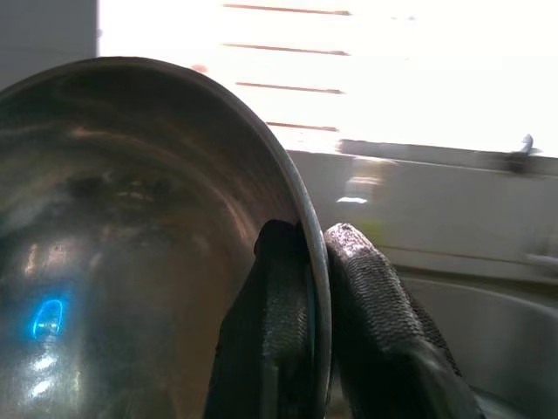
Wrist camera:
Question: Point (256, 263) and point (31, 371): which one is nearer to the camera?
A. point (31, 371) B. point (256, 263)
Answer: B. point (256, 263)

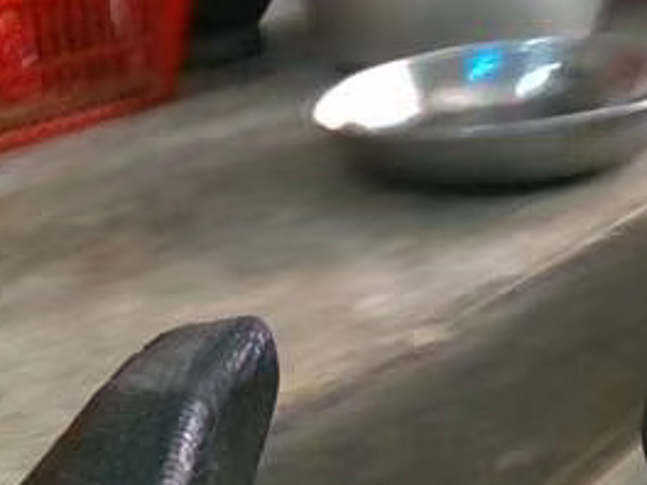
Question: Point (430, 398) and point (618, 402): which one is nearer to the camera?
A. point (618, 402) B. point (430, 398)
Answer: B. point (430, 398)

